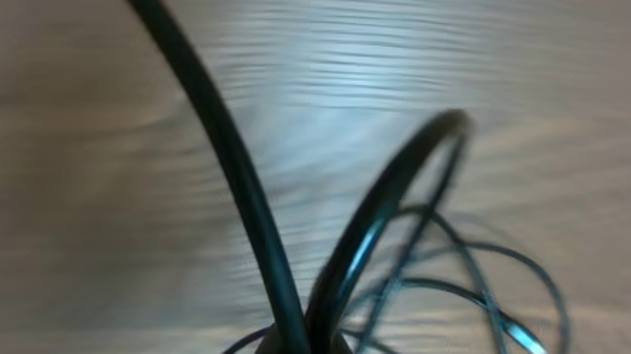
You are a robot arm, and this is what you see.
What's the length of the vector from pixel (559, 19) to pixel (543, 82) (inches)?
1.4 in.

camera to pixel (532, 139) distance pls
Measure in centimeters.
27.4 cm.

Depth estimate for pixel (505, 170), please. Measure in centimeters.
27.4 cm.

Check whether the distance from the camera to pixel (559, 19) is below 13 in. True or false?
True.

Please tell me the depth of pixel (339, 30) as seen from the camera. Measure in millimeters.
243 mm.

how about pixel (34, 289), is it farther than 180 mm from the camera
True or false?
True.

